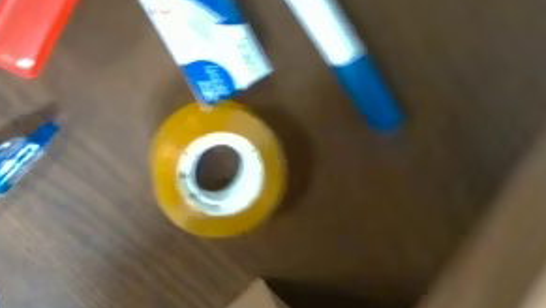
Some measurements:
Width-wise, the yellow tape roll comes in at 5.5 cm.
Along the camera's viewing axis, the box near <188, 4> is 23.5 cm out.
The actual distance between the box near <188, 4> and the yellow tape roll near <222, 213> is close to 8.8 cm.
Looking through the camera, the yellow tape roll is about 25.7 cm away.
